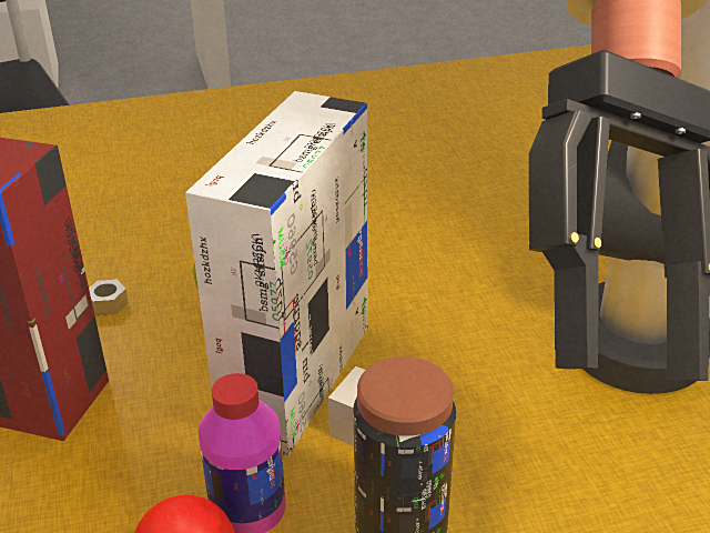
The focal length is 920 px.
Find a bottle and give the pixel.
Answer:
(243, 455)

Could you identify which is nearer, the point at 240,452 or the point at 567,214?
the point at 567,214

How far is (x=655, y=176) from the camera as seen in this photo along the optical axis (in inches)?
25.57

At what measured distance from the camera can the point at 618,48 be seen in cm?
45.4

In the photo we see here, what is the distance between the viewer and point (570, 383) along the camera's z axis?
766 mm

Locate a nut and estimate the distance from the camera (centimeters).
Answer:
(108, 297), 84.1 centimeters

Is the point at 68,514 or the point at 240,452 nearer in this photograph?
the point at 240,452

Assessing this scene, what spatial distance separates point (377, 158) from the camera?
1.089 meters

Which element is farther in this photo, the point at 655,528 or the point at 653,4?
the point at 655,528

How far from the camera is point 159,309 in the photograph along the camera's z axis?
85.4 cm

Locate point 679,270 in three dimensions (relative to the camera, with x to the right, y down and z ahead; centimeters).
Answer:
(16.8, 0.2, 47.5)

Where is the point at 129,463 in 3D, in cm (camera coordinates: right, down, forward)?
(-17.1, 15.0, 69.7)

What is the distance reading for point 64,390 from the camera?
2.315 feet

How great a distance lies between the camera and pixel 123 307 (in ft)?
2.807

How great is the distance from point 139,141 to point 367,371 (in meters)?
0.652

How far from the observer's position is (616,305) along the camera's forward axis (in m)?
0.751

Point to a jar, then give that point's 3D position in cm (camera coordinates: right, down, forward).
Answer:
(403, 446), at (2.9, 10.9, 55.4)

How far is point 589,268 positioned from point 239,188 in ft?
0.846

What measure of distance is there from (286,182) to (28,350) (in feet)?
0.767

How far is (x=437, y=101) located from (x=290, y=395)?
0.643m

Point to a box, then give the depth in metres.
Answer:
(286,254), 0.613 metres
